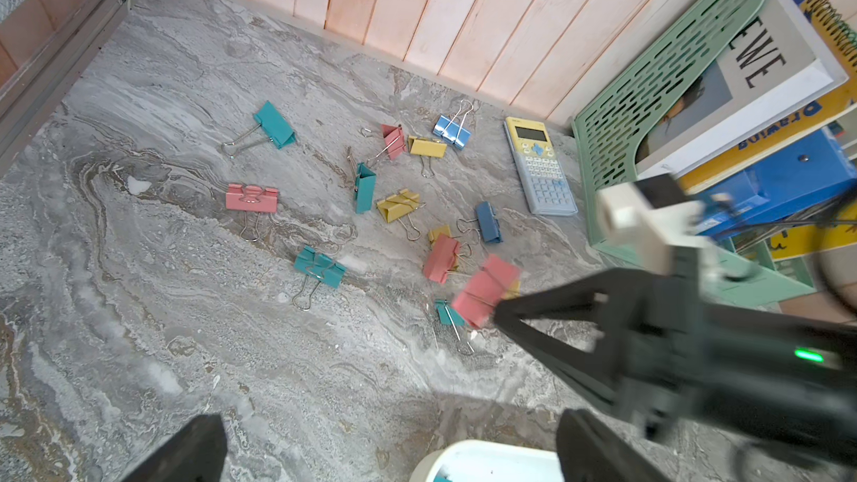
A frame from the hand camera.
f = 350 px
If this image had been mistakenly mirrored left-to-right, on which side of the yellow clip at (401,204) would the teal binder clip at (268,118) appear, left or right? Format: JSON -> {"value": "right"}
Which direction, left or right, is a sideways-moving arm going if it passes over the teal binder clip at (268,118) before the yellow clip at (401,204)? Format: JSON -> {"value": "right"}
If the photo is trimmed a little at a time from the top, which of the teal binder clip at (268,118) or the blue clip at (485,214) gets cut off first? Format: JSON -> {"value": "the teal binder clip"}
